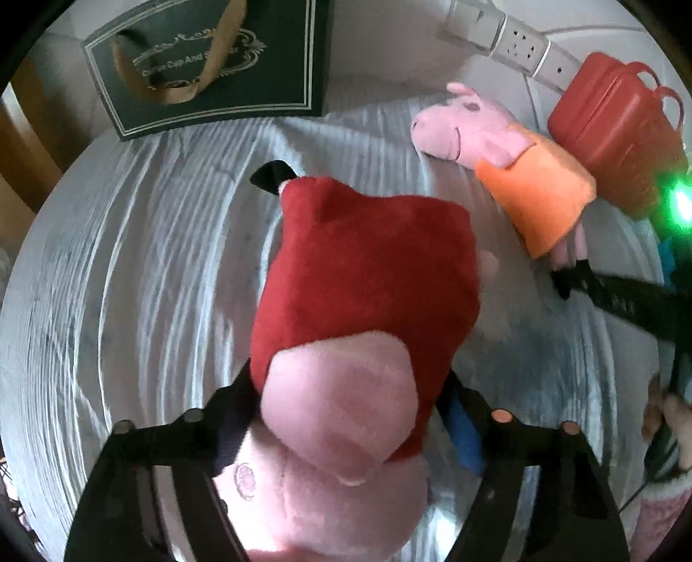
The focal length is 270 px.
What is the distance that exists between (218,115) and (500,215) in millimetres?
298

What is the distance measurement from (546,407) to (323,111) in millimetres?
344

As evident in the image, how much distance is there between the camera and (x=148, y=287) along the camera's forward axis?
5.93 inches

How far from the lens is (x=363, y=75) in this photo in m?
0.272

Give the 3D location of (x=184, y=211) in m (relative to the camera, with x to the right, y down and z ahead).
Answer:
(-0.127, -0.060, 0.175)

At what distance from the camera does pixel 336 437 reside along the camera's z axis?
2.66 inches

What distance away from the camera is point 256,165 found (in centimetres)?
19.7

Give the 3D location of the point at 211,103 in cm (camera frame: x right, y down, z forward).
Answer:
(-13.6, -18.5, 19.5)

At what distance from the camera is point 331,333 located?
8.3 centimetres

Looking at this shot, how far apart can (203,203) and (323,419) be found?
0.603ft

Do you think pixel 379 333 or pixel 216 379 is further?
pixel 216 379

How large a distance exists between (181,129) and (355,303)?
0.286m

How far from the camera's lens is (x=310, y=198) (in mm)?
95

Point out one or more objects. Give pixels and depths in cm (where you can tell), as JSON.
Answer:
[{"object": "red dress", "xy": [367, 267], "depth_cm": 8.8}, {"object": "white power strip", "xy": [514, 43]}, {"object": "red plastic case", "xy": [615, 129]}]

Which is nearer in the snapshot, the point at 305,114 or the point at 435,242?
the point at 435,242

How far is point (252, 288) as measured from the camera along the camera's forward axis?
160 mm

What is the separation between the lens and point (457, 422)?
0.080 m

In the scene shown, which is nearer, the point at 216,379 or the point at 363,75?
the point at 216,379
